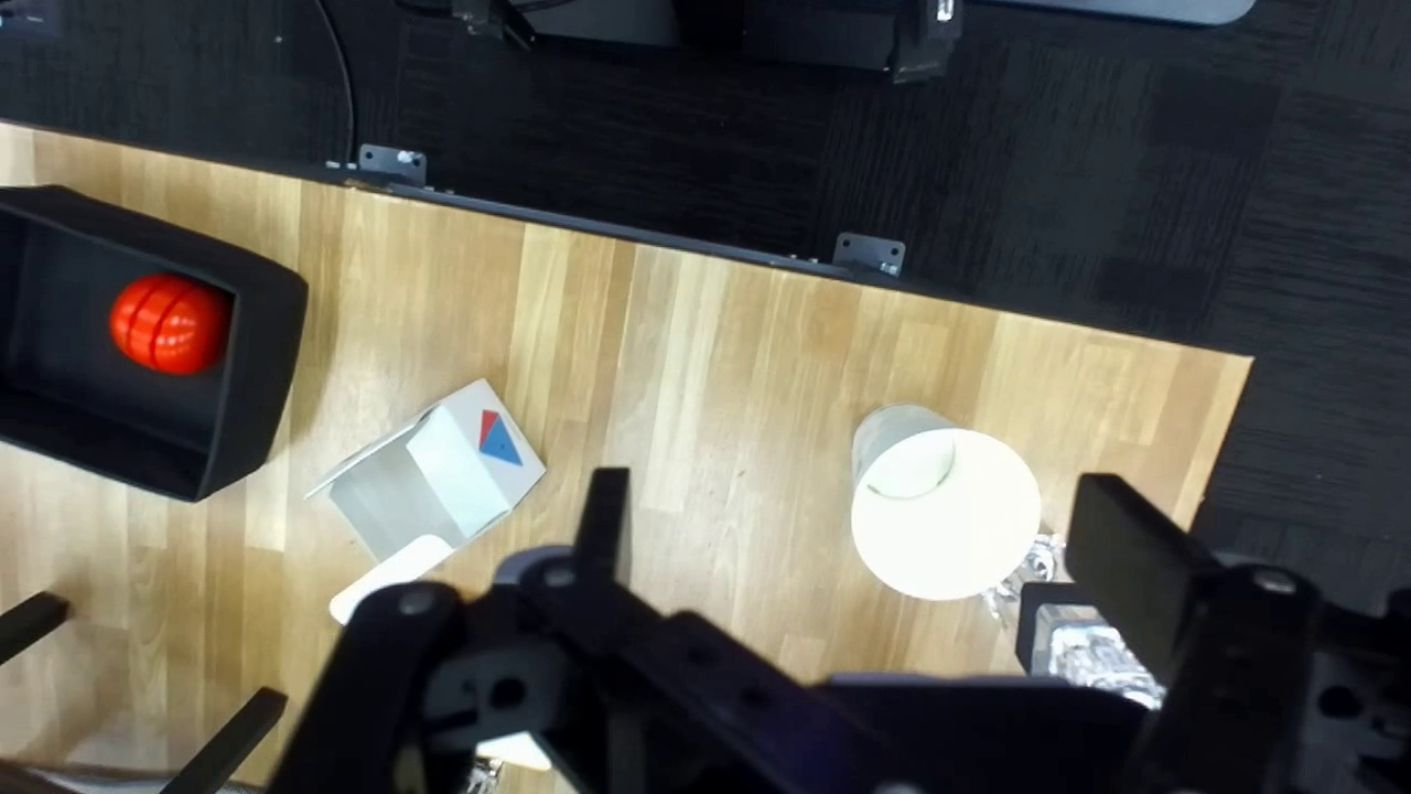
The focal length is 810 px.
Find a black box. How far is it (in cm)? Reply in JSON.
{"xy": [169, 433], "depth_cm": 50.1}
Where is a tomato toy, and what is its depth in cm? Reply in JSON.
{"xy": [169, 323], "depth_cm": 44.0}
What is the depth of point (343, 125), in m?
1.204
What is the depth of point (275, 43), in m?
1.179
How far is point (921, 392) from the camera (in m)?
0.477
